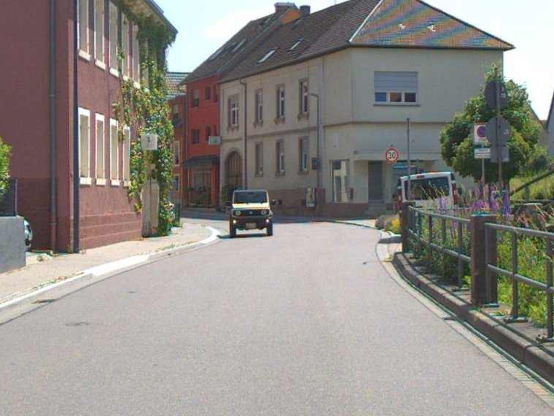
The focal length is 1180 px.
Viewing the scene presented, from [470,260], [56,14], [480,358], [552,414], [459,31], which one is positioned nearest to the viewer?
[552,414]

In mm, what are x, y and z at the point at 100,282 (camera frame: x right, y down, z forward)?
(-3091, 1230, 20670)

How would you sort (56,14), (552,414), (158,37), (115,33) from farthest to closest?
(158,37) → (115,33) → (56,14) → (552,414)

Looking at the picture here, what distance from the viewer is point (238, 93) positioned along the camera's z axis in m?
78.0

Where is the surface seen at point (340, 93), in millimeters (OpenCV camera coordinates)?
(3477, -5921, 63878)

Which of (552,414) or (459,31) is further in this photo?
(459,31)

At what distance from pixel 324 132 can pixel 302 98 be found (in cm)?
386

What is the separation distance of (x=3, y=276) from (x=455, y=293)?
8.58m

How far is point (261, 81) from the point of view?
74.4 metres

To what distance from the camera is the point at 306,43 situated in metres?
70.5

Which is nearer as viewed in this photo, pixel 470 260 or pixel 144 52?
pixel 470 260

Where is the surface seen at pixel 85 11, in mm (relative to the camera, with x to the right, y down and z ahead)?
(-5062, -4941, 31117)

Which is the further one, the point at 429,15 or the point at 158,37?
the point at 429,15

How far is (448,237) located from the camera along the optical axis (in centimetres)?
1886

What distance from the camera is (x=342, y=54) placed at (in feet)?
208

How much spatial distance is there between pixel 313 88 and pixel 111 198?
3411cm

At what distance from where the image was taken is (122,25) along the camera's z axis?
3717 centimetres

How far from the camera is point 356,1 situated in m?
71.0

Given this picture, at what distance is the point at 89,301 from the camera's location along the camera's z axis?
16806 millimetres

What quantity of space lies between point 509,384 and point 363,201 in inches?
2104

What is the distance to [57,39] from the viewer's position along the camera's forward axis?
28922mm

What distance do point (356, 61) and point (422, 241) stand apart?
4077 centimetres

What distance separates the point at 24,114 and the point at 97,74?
3905 mm
